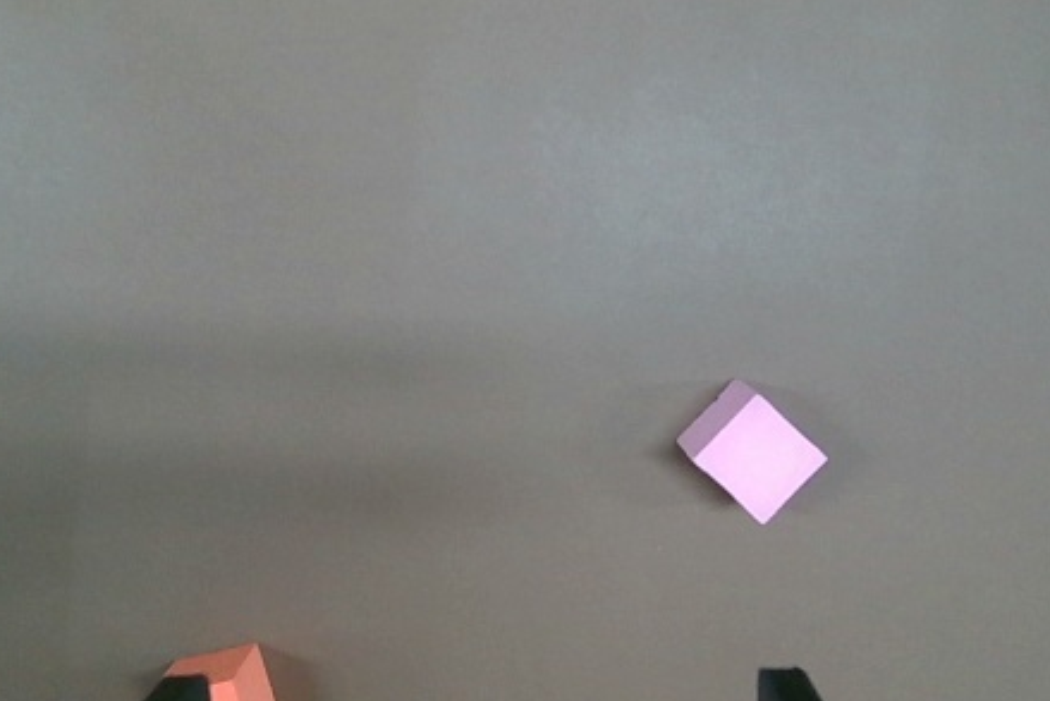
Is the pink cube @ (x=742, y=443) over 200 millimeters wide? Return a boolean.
False
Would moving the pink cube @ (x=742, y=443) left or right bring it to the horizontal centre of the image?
Left
